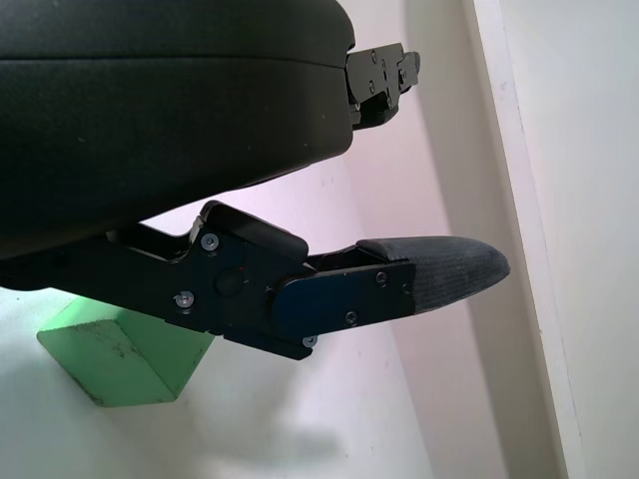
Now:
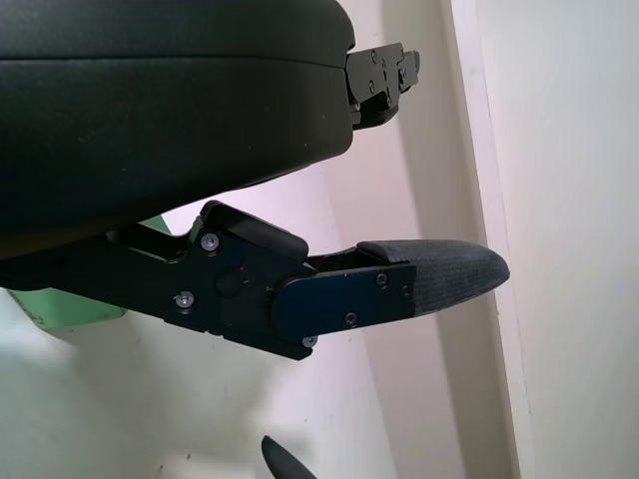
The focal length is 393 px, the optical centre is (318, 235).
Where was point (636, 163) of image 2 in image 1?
out of view
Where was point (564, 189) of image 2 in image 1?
[608, 200]
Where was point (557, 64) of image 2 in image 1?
[595, 70]
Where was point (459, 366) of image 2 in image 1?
[501, 385]
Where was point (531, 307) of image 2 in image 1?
[577, 324]
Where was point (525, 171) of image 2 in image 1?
[564, 183]
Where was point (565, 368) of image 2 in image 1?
[618, 388]
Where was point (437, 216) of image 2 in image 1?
[472, 231]
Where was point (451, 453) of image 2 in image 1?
[497, 474]
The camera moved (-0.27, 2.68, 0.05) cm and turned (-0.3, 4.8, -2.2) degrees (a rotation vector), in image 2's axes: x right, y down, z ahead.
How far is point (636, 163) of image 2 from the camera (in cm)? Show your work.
Same point in image 1: out of view, so can't triangulate
Depth by eye ≈ 47.6 cm
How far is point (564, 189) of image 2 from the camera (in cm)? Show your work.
Same point in image 1: (608, 200)
Lens distortion: small
Corrected for the turn = (608, 200) rotated by (0.3, -4.8, 2.2) degrees = (561, 210)
Parallax in y = 210 - 189 = 21 px
Pixels from centre = 210 - 235 = -25 px
Depth = (focal length * move down - pixels from centre * move ahead) / parallax = (393 * 2.68 - (-25) * 0.05) / 21 = (1053.24 - (-1.25)) / 21 = 1054.49 / 21 = 50.2 cm
